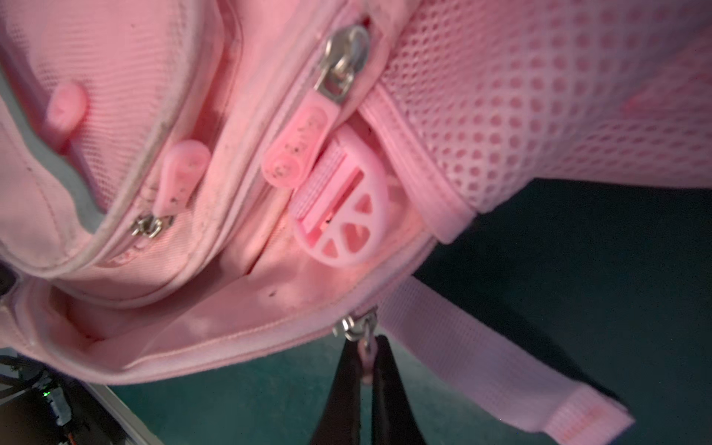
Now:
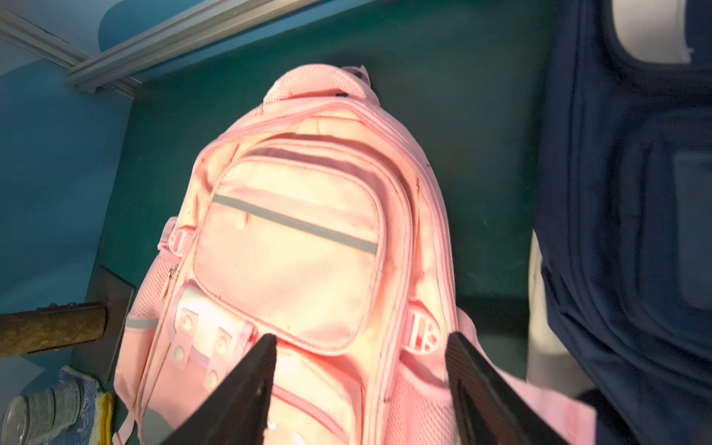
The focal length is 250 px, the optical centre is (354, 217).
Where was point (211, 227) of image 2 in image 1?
out of view
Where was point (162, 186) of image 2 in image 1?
out of view
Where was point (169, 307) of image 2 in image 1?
out of view
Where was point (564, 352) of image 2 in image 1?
out of view
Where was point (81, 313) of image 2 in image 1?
out of view
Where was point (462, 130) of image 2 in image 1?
out of view
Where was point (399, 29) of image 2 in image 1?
out of view
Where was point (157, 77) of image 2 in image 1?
out of view
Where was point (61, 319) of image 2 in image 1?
out of view
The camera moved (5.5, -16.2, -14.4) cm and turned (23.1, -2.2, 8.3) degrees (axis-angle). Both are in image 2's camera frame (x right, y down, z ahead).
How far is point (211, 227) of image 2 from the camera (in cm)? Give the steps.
Same point in image 1: out of view, so can't triangulate
Estimated depth ≈ 28.3 cm
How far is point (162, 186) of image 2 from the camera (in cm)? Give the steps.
Same point in image 1: out of view, so can't triangulate
Estimated depth ≈ 44.8 cm
